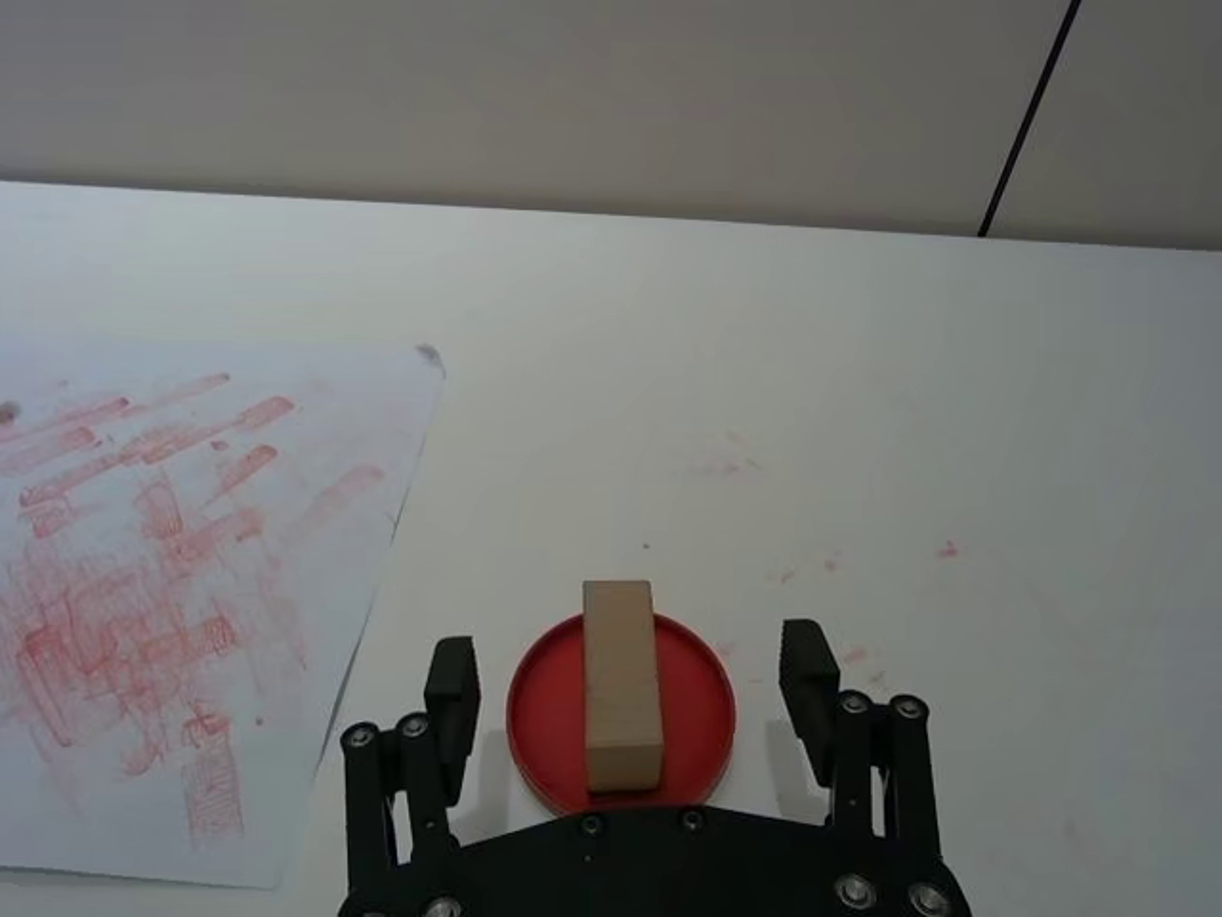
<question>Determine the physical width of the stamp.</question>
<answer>approx. 1.9 cm</answer>
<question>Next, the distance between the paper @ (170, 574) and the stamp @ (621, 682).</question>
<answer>approx. 16.2 cm</answer>
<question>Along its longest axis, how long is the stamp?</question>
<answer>approx. 5.5 cm</answer>
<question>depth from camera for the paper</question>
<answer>approx. 25.1 cm</answer>
